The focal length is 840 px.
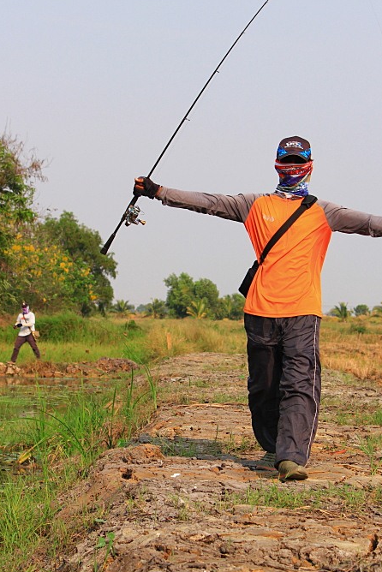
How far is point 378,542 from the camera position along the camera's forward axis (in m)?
3.90

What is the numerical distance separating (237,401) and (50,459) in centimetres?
287

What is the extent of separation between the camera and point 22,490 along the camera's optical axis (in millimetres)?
6087

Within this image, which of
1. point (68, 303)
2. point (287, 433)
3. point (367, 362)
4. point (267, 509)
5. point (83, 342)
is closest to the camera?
point (267, 509)

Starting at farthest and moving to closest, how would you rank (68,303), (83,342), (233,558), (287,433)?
(68,303), (83,342), (287,433), (233,558)

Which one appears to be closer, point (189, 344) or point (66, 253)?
point (189, 344)

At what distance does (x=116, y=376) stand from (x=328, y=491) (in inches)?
585

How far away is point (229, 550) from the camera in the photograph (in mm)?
3704

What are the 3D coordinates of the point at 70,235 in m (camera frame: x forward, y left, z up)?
(64.45, 9.19, 3.83)

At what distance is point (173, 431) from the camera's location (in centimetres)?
739

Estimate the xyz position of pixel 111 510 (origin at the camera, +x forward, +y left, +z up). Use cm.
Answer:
(452, 42, -120)

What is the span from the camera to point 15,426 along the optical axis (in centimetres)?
961

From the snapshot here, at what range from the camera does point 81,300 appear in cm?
5208

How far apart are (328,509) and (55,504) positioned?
75.1 inches

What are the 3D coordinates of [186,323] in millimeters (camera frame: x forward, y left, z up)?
(30714, 171, -1358)

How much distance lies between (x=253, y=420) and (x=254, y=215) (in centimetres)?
137

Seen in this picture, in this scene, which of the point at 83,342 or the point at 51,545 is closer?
the point at 51,545

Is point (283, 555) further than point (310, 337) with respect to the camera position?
No

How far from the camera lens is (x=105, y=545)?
3.89 metres

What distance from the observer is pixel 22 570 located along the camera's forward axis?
4458mm

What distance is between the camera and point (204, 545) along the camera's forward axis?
12.4 feet

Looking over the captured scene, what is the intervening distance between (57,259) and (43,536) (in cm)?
3666

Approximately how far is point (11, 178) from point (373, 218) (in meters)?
24.7
